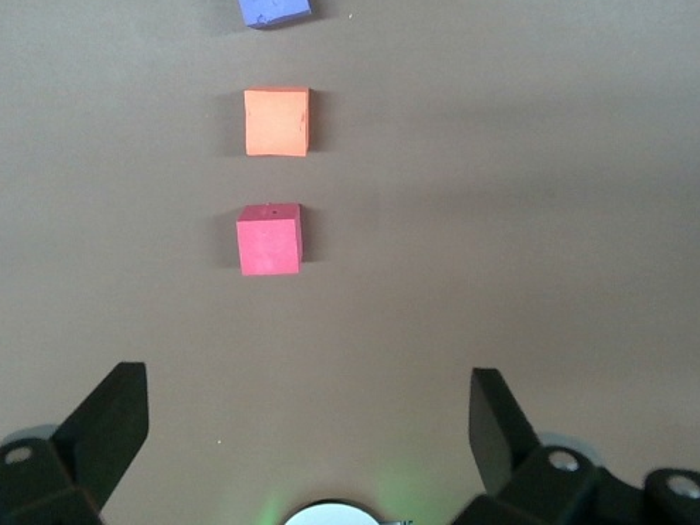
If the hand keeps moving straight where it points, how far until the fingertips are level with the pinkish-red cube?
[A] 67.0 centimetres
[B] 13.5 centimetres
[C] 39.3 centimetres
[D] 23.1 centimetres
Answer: C
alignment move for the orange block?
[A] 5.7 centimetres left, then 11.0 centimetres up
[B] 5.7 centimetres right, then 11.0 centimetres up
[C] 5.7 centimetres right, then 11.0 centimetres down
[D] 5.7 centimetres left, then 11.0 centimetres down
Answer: A
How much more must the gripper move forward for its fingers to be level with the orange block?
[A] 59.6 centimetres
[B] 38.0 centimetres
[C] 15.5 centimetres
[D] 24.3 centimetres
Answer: B
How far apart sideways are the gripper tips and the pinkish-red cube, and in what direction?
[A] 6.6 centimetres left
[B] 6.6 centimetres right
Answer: A
